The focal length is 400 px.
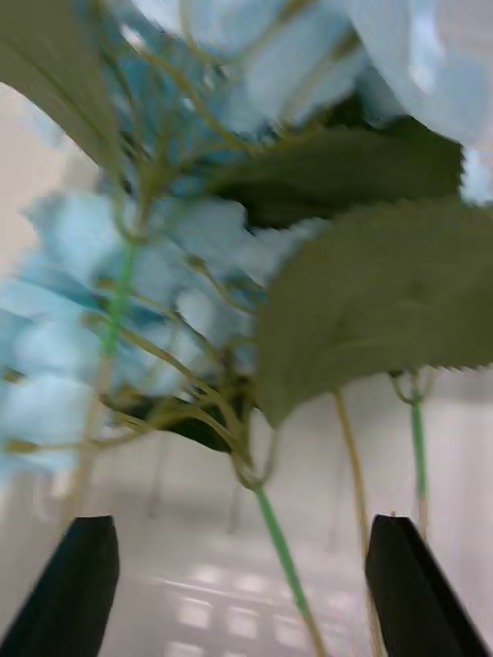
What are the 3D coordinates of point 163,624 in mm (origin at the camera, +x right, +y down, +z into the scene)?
(-46, 171, 229)

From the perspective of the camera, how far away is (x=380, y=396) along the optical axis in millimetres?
260

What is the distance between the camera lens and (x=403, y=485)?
9.73 inches

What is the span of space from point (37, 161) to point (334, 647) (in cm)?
38.9

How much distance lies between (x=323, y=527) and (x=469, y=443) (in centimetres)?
10.7

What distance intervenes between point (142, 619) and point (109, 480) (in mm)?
80

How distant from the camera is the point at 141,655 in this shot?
0.742 ft

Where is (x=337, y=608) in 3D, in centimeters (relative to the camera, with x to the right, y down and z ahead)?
(5.3, 16.1, 22.9)

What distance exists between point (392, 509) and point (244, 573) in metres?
0.097

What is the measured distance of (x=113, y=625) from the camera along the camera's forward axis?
23.1 centimetres

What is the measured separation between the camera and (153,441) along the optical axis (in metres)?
0.255

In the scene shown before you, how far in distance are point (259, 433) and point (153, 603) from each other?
0.376ft

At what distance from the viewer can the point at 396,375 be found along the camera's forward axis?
0.858ft

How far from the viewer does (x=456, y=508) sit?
246 mm

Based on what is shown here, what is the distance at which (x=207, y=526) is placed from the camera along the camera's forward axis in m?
0.242

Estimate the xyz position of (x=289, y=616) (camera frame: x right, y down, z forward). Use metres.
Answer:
(0.025, 0.164, 0.227)

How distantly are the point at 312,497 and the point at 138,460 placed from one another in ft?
0.363

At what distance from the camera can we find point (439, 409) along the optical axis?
0.846 ft
